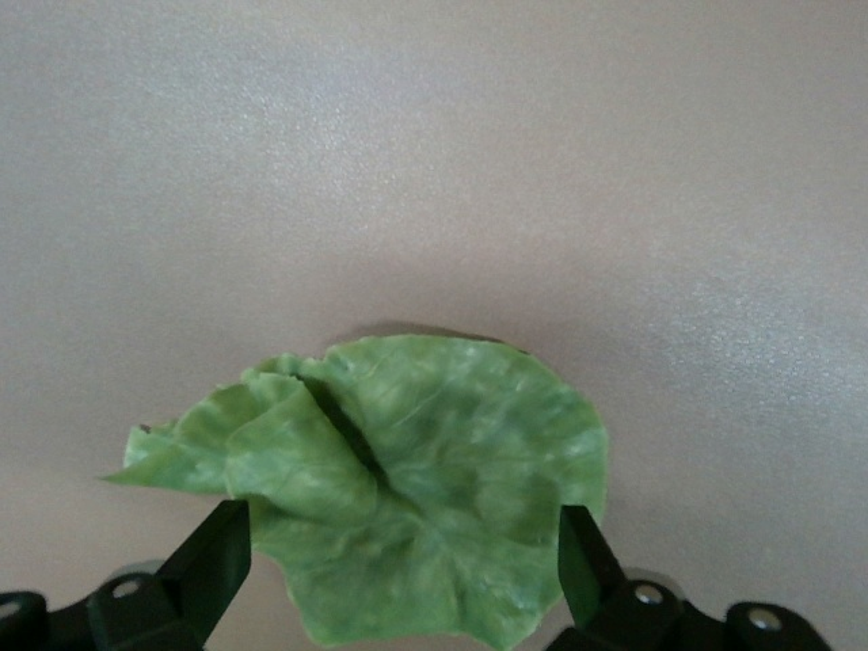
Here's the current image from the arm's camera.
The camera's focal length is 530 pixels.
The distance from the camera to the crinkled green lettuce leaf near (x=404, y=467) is 15.8 centimeters.
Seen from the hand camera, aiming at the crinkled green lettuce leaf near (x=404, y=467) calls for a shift up.
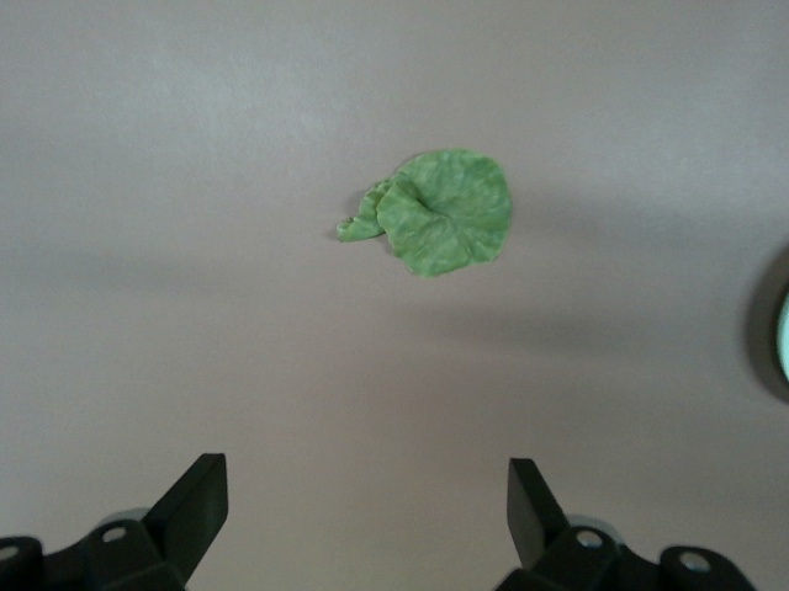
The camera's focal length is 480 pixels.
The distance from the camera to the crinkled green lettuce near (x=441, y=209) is 40.5 centimeters.
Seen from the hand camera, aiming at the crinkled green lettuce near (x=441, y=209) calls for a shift up.
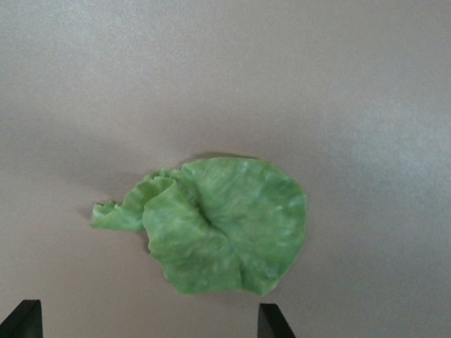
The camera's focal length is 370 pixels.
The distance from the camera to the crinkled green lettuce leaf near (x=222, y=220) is 25.5 centimeters.
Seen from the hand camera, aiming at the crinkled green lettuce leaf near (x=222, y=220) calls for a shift up.
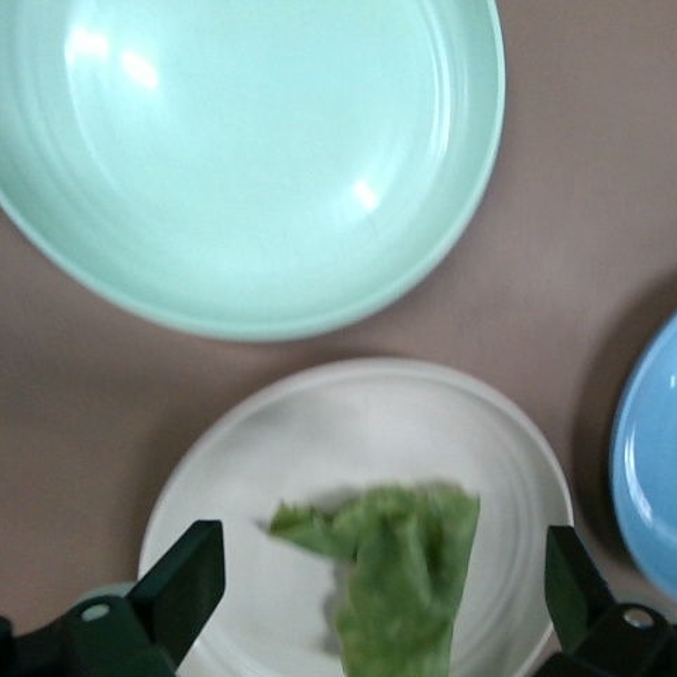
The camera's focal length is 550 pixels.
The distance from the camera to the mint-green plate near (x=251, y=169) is 21.9 centimeters.
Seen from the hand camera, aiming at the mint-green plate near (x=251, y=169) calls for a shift up.
